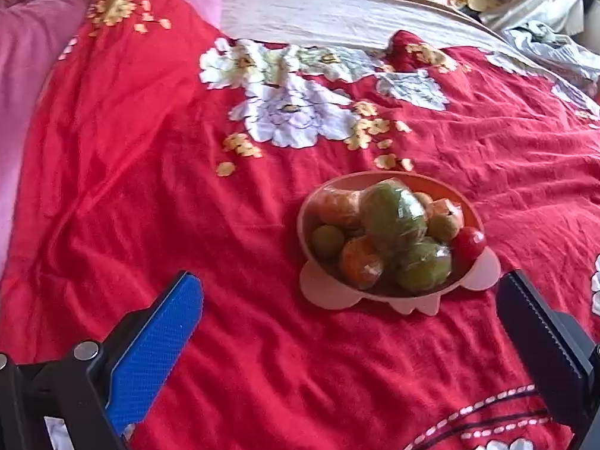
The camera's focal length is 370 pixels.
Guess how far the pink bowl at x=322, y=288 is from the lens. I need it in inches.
About 9.7 in.
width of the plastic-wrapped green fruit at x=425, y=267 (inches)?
About 1.8 in.
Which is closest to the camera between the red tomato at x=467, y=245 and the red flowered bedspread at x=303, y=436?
The red flowered bedspread.
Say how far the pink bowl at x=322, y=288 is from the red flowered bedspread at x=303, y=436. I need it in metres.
About 0.104 m.
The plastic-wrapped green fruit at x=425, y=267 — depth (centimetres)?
About 25.5 cm.
